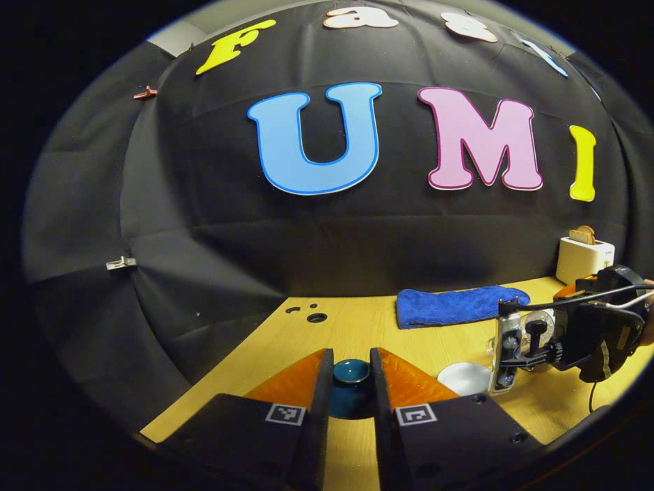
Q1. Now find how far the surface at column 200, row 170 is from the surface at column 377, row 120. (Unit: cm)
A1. 48.9 centimeters

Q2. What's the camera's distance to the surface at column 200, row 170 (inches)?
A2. 21.1 inches

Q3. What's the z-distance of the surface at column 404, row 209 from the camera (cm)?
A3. 49.2 centimeters

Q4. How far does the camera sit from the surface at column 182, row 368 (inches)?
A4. 21.2 inches

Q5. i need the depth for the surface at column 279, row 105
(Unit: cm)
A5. 43.5 centimeters

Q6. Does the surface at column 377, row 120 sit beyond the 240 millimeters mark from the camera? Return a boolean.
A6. True

